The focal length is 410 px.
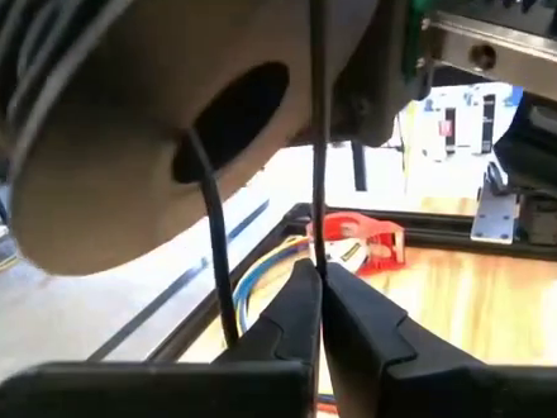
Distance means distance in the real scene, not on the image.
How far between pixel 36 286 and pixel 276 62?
8.694ft

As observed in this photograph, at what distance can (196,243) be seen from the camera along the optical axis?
248.8 centimetres

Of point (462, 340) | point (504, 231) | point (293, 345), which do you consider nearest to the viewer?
point (293, 345)

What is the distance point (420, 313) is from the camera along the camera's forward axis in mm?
468

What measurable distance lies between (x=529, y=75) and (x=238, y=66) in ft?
0.23

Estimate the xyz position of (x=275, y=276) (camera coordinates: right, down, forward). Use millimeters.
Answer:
(-5, 96, 579)

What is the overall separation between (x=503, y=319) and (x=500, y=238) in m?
0.14

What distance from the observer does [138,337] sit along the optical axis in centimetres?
176.8

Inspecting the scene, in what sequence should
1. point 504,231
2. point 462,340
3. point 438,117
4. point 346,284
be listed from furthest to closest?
point 438,117
point 504,231
point 462,340
point 346,284

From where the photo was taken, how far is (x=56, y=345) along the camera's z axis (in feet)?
5.88

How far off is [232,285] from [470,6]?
1.636ft

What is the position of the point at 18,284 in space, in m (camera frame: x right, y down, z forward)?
(-1.520, 0.440, 2.346)

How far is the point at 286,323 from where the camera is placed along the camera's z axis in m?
0.07

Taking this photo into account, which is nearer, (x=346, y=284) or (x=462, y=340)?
(x=346, y=284)

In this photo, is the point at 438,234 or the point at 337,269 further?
the point at 438,234

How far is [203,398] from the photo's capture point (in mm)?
34

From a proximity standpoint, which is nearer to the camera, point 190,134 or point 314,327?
point 314,327

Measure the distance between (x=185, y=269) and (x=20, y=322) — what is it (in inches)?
33.10

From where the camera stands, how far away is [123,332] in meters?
1.82

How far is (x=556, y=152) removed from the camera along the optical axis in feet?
0.35

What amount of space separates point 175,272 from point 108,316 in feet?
1.36

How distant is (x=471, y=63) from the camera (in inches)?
4.04

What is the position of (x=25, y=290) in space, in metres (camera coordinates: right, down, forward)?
(-1.428, 0.461, 2.271)
